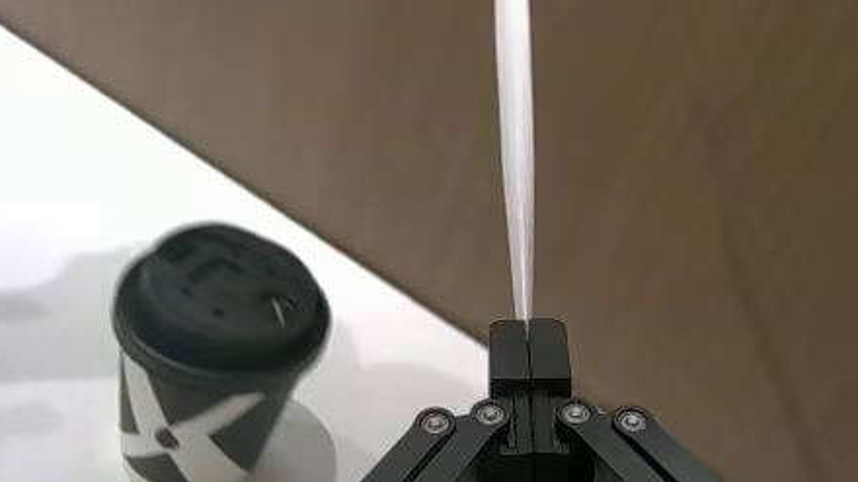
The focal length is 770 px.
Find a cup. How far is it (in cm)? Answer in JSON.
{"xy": [221, 313], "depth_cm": 28.9}
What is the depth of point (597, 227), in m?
0.45
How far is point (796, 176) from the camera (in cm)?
39.1
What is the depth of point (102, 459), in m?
0.33
